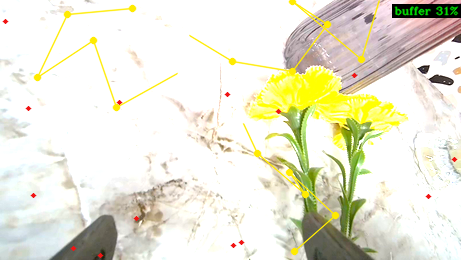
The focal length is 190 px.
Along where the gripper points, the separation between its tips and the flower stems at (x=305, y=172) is 0.08 metres.
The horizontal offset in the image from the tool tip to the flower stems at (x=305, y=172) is 0.09 metres right.
